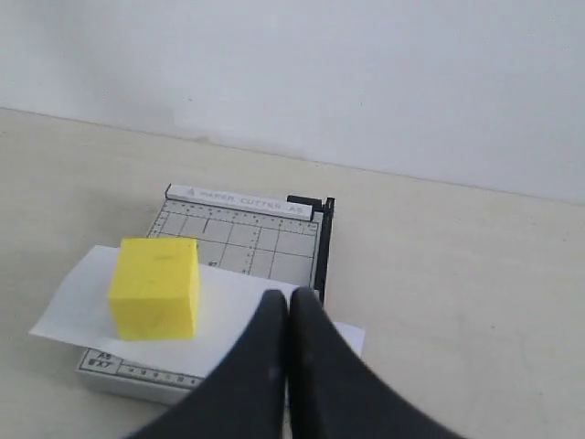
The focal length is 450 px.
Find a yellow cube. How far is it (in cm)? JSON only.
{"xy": [153, 297], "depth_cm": 33.7}
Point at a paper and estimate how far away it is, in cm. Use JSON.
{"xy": [78, 317], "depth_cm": 38.8}
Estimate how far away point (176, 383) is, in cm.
35.3
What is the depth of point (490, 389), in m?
0.402
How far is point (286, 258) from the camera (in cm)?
45.0
